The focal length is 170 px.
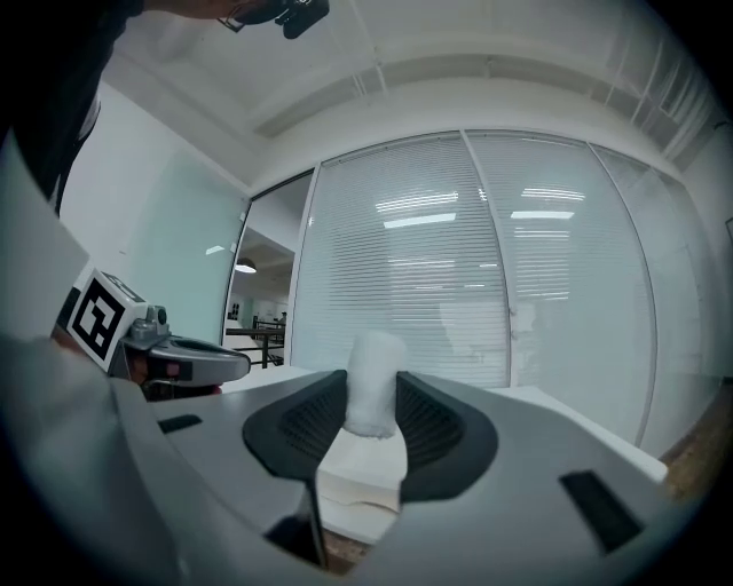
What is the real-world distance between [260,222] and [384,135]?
76.32 inches

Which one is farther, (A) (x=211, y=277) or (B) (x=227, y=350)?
(A) (x=211, y=277)

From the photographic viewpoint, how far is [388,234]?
0.872 metres

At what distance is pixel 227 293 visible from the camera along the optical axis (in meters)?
1.301

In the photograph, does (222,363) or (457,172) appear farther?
(457,172)

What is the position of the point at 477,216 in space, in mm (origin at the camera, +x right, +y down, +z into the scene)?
(524, -352, 725)

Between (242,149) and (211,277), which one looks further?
(242,149)

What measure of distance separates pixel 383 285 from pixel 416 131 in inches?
45.11

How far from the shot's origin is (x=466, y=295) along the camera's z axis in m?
0.680

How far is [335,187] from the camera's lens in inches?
42.91

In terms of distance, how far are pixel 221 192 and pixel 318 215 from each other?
3.753 feet

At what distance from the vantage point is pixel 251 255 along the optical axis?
3576 mm

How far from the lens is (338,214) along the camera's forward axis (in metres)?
1.014

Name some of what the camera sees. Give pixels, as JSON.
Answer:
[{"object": "box", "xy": [364, 482]}]

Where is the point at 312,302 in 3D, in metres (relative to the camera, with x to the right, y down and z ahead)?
(-0.314, 0.074, 0.924)

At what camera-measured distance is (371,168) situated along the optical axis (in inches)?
40.32

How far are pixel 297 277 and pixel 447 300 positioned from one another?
0.819 meters

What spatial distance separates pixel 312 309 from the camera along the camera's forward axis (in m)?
0.913
